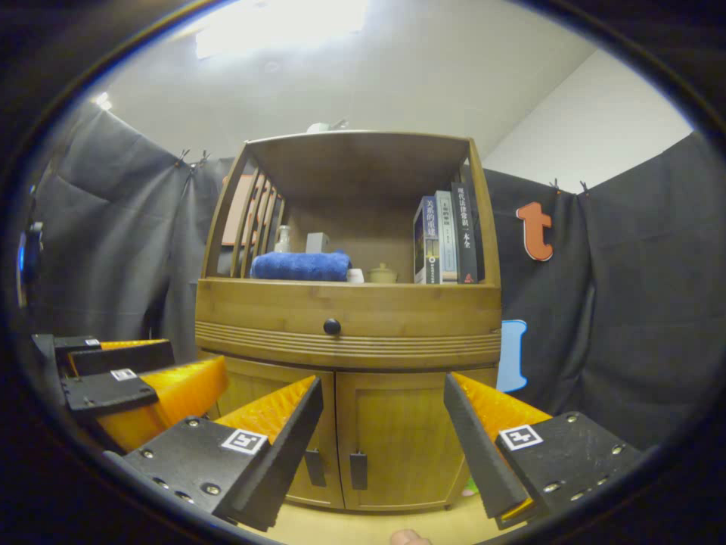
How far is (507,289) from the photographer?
962 millimetres

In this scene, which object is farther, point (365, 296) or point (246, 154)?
point (246, 154)

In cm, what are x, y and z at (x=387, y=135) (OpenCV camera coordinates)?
(5.3, -37.7, 50.2)

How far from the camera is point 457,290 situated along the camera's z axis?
1.139 feet

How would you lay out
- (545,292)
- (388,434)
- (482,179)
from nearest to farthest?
(388,434), (482,179), (545,292)

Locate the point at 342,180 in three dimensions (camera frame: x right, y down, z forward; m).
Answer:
(-0.065, -0.318, 0.697)

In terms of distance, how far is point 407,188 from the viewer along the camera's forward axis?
2.392 feet

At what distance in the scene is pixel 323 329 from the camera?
344 millimetres

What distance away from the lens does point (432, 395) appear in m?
0.321

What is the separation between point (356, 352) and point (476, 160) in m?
0.515

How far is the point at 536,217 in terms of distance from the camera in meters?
0.994

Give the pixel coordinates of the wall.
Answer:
(651, 303)

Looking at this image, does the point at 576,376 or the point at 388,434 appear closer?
the point at 388,434

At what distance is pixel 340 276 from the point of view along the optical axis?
1.316ft

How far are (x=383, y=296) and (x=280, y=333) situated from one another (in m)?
0.170

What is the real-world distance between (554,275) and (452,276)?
2.656 ft

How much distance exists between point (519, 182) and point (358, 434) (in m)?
1.440

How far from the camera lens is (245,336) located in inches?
13.59
